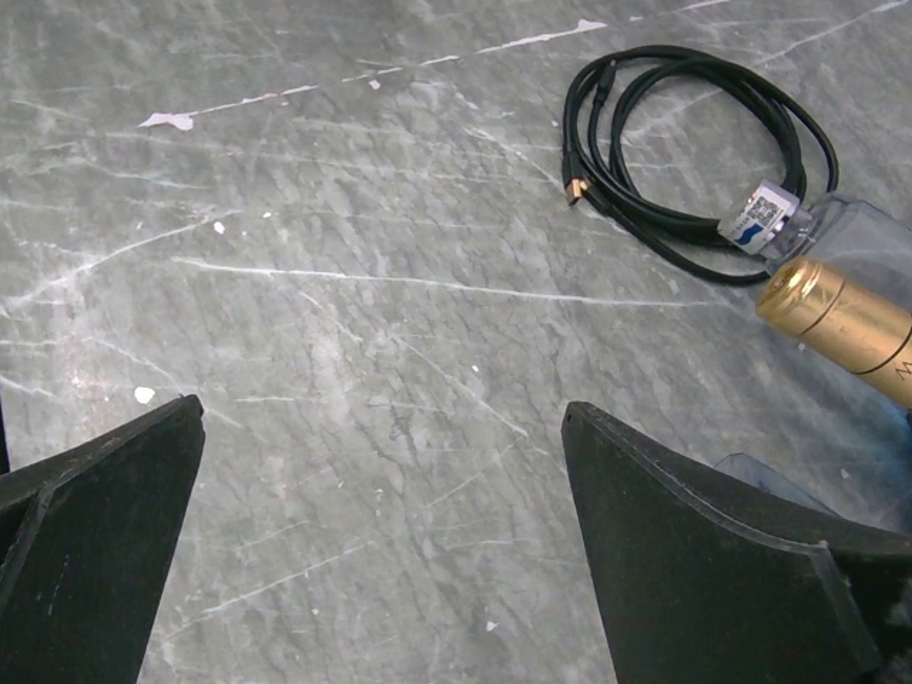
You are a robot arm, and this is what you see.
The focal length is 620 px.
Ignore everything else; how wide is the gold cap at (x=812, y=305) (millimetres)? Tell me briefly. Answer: Around 26 millimetres across.
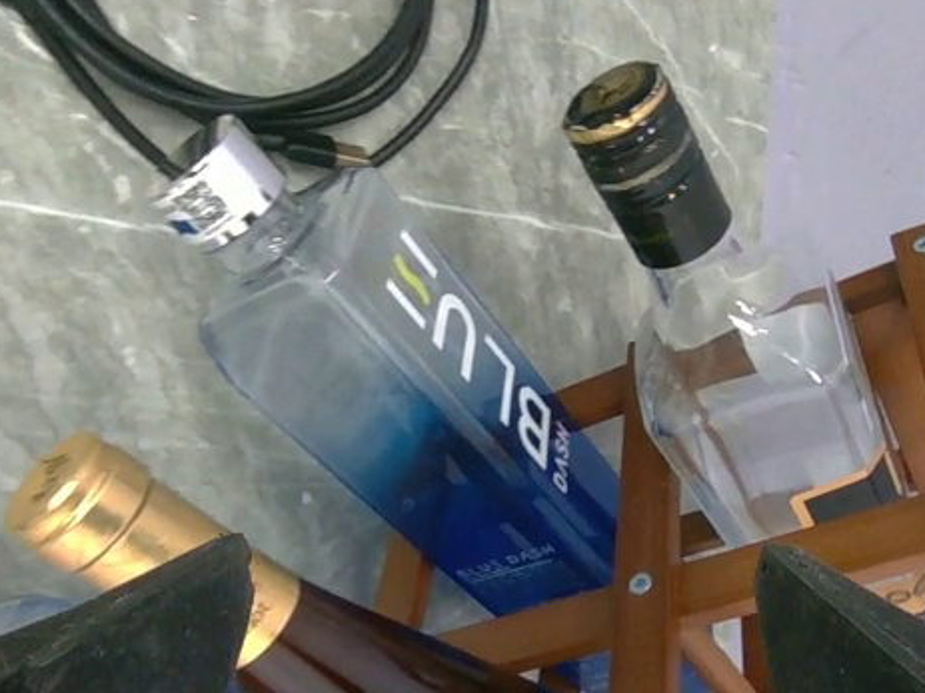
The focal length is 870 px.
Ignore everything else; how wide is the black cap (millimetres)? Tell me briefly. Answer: Around 28 millimetres across.
